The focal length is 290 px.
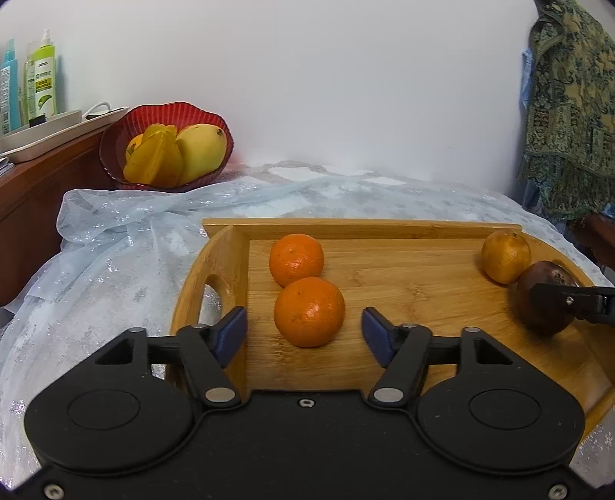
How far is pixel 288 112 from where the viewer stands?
52.4 cm

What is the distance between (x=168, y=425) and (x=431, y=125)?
661 millimetres

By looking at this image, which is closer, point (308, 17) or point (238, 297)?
point (238, 297)

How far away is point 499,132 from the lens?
561 millimetres

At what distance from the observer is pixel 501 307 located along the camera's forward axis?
0.661 feet

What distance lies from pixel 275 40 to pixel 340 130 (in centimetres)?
22.7

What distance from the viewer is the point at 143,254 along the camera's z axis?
238 mm

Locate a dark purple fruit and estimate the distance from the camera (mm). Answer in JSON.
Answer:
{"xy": [546, 275], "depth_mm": 170}

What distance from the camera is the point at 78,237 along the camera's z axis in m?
0.24

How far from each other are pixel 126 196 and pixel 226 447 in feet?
1.03

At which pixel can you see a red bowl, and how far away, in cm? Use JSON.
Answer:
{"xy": [126, 127], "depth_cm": 38.1}

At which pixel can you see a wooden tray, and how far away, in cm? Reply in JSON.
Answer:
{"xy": [423, 277], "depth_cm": 23.1}

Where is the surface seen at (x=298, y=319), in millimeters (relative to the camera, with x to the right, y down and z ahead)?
(-4, 41, 150)

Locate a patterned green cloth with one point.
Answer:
(569,115)

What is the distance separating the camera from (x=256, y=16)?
410 mm

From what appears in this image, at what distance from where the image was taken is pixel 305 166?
0.54 metres

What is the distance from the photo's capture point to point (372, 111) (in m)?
0.53

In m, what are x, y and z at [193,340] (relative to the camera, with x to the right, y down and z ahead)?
(-0.039, 0.034, 0.089)

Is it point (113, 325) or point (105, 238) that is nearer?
point (113, 325)

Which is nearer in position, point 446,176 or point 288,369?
point 288,369

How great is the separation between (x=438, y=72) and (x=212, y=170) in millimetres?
501
